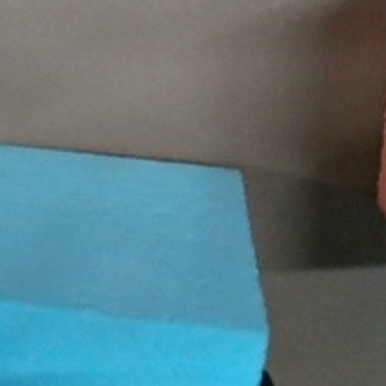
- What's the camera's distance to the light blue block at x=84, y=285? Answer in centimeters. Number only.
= 12.3
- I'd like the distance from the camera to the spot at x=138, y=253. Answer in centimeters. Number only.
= 13.4
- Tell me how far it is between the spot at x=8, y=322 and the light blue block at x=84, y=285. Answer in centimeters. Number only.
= 1.4
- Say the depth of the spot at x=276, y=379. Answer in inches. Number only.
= 8.1
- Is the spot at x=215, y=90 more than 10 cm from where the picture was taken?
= Yes
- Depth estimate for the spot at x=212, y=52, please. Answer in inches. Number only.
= 6.3
